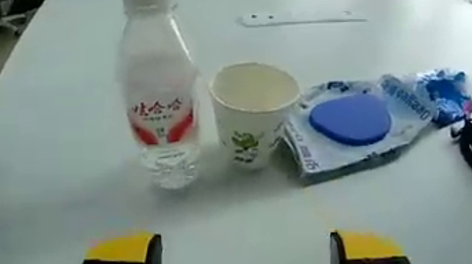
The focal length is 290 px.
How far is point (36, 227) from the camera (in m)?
0.19
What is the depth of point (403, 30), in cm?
57.1
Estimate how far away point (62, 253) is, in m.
0.18
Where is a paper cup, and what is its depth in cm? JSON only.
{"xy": [255, 96], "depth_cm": 26.3}
